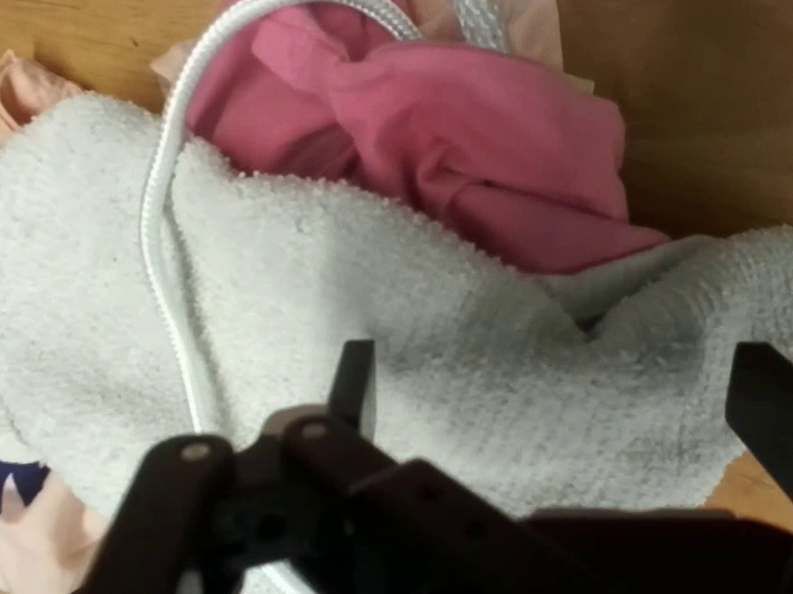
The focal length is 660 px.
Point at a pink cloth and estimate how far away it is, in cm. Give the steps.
Position in the image: (464, 143)
Edges: (216, 56), (625, 200)
Size in the image = √((625 - 216)² + (200 - 56)²) = 434 px
True size ≈ 11.6 cm
Distance = focal length × true size / size in the image = 660 × 11.6 / 434 = 17.6 cm
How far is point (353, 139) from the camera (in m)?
0.181
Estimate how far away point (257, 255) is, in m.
0.178
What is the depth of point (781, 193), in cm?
24.6
